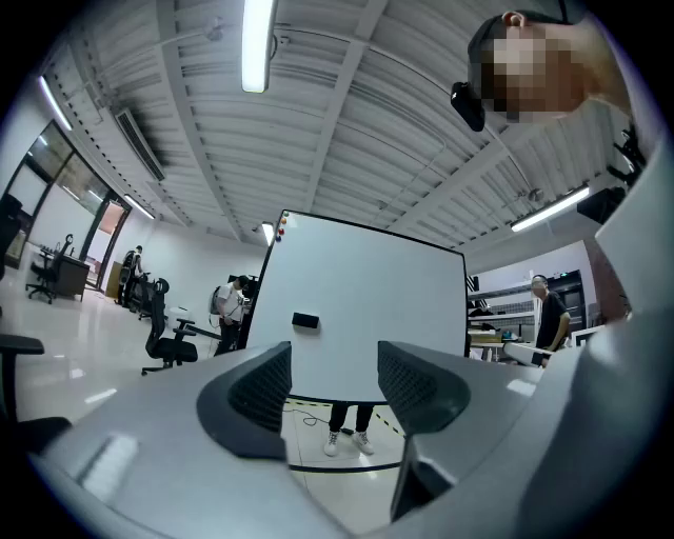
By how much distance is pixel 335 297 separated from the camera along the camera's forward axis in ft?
2.420

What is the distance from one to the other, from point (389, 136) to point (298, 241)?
1.525 metres

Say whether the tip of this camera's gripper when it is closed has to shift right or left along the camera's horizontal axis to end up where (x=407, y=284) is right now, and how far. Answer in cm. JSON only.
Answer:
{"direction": "right", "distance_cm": 37.0}

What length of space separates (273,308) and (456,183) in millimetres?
2229

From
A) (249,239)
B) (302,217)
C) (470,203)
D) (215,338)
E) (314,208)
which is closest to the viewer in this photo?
(302,217)

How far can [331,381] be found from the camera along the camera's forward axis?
0.620 m

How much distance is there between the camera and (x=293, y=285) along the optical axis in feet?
2.381

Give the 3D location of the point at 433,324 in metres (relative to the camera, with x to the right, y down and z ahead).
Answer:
(0.528, 0.312, 0.763)

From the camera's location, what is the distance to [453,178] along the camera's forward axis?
1.522 meters

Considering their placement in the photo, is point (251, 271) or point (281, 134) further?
point (251, 271)

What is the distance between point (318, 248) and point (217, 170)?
8.586 ft

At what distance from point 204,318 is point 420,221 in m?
5.617

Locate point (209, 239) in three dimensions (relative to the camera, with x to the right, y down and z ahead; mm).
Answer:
(-3855, -855, 4031)

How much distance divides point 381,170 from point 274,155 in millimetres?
1388

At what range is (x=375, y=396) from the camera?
618 mm

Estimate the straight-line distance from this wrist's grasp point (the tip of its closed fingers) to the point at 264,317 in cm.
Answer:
66.9

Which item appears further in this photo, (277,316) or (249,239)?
(249,239)

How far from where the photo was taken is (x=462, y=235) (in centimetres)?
260.0

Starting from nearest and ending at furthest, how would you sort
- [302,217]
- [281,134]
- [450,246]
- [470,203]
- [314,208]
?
[302,217] → [281,134] → [470,203] → [314,208] → [450,246]

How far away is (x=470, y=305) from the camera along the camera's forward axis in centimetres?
450.7

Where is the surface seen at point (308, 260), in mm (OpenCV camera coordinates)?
(-140, -35, 771)

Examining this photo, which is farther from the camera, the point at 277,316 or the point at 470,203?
the point at 470,203

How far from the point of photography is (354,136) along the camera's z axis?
1398 millimetres

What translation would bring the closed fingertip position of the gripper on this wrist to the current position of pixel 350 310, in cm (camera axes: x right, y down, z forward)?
(5.6, 14.6, 61.9)

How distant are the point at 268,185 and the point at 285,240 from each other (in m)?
2.101

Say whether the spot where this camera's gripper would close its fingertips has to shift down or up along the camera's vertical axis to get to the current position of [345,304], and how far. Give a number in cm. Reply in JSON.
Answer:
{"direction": "down", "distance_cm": 12.2}

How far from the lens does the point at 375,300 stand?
0.759 meters
